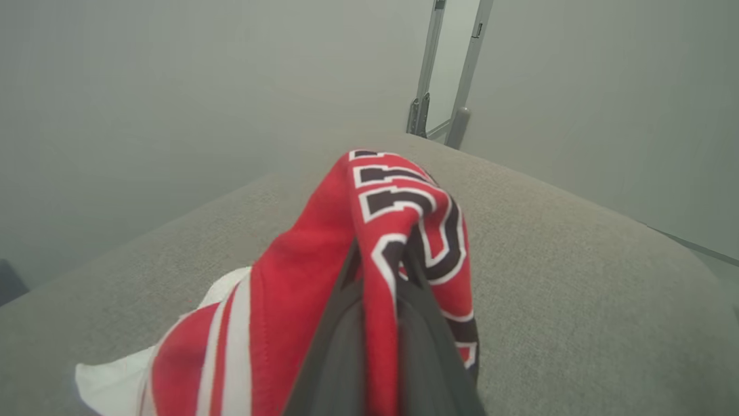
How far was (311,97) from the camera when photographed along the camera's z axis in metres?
0.708

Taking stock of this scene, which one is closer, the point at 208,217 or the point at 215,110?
the point at 208,217

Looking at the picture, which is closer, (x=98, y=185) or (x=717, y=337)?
(x=717, y=337)

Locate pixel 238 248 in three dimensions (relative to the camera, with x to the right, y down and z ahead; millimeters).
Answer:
(-100, 31, 259)

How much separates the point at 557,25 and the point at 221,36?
643 millimetres

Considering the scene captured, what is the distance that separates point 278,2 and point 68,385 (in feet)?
1.881

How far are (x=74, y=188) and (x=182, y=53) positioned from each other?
0.234m

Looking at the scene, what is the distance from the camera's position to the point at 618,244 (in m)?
0.329

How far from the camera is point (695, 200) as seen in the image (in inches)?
25.06

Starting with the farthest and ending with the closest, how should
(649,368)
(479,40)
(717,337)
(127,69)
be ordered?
(479,40)
(127,69)
(717,337)
(649,368)

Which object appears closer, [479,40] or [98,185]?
[98,185]

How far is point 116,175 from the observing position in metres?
0.488

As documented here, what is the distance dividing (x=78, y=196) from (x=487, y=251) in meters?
0.532

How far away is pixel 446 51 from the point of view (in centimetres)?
89.5

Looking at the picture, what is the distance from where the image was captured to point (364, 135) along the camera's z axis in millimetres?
463

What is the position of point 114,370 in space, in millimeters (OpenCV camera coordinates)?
(-130, 83, 170)

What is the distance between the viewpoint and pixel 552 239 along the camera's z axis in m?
0.317

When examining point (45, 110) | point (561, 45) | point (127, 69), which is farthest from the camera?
point (561, 45)

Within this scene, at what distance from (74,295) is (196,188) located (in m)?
0.413

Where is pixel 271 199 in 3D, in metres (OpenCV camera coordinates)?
(-0.091, -0.008, 0.316)

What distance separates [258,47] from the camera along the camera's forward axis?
1.847 ft

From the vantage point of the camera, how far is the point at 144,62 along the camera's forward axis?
1.468ft

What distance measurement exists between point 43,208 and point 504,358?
0.565 m
